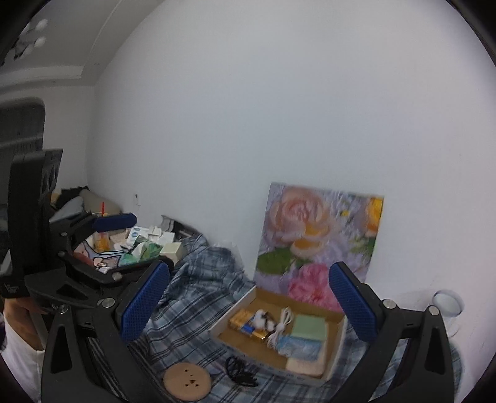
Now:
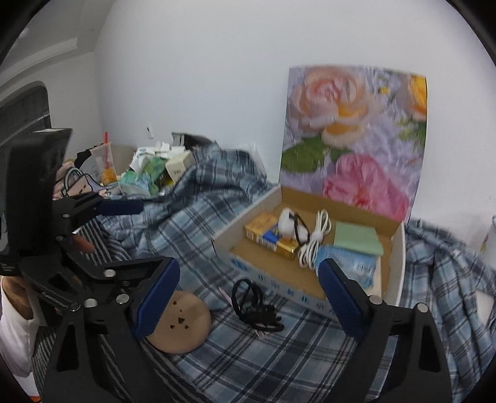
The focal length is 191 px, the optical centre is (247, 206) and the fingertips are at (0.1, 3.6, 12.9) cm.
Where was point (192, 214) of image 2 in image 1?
[187, 304]
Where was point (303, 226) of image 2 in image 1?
[271, 320]
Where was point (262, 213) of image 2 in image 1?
[241, 309]
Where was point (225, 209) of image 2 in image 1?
[212, 301]
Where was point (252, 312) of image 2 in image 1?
[238, 375]
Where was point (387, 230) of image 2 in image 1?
[335, 318]
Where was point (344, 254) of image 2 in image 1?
[297, 341]
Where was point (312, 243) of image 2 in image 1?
[277, 333]
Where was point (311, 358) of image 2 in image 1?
[277, 401]
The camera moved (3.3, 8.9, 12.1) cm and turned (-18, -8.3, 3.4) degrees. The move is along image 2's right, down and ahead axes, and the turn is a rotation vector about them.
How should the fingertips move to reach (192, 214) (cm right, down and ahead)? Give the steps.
In image 1: (187, 304)
Lens distortion: too large to triangulate
Depth by eye ≈ 34.4 cm
Right of the camera ≈ -10.2 cm
Down from the camera ≈ 1.4 cm
Offset = (right, down, depth) - fingertips = (-10.2, 1.4, 34.4) - (0.1, 3.6, 12.9) = (-10.3, -2.2, 21.5) cm
Between the fingers? no
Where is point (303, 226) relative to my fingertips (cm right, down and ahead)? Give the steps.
In image 1: (271, 320)
Lens distortion: too large to triangulate
Depth by eye ≈ 27.2 cm
Right of the camera ≈ 8.3 cm
Down from the camera ≈ 2.9 cm
Offset = (right, down, depth) - fingertips = (8.3, 2.9, 27.2) - (0.1, 3.6, 12.9) = (8.2, -0.7, 14.3) cm
Between the fingers? no
